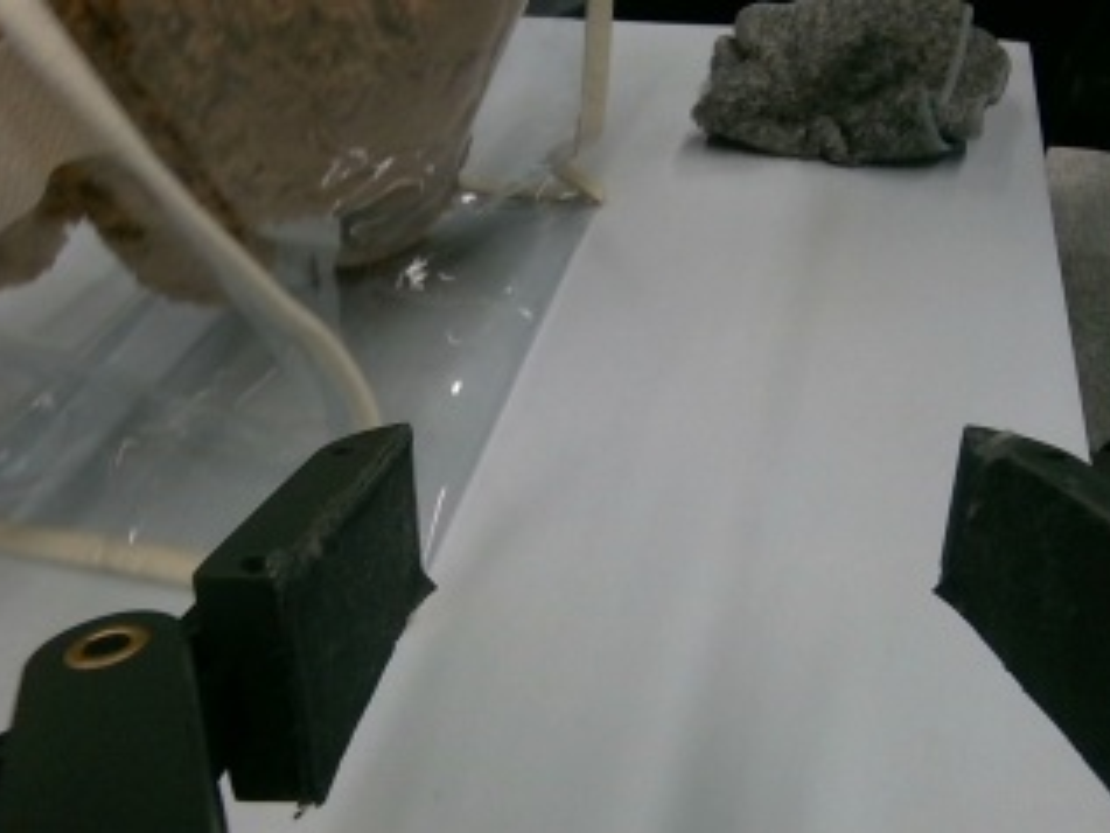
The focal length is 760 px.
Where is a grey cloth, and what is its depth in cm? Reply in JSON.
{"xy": [856, 82], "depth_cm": 40.3}
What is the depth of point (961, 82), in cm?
39.7
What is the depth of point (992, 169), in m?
0.396
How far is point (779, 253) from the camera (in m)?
0.359
